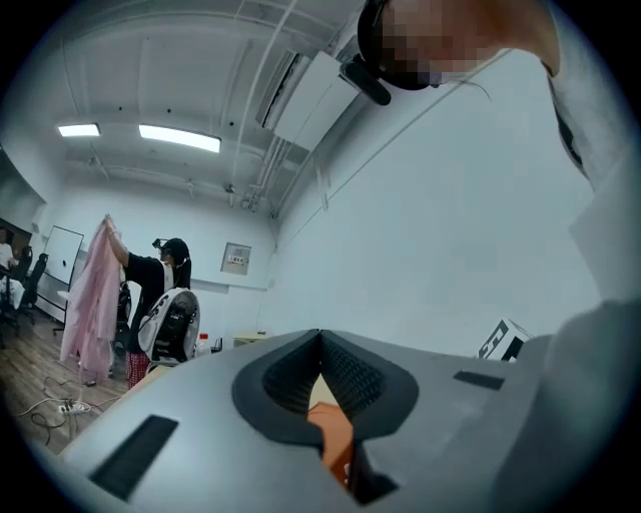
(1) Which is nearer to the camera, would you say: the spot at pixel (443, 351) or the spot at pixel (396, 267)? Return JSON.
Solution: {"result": "spot at pixel (443, 351)"}
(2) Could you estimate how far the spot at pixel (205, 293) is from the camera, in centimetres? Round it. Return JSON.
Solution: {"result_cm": 210}
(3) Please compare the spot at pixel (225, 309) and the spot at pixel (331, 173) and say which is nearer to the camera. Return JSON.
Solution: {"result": "spot at pixel (331, 173)"}
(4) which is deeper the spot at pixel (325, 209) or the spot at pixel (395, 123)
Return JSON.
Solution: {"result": "spot at pixel (325, 209)"}
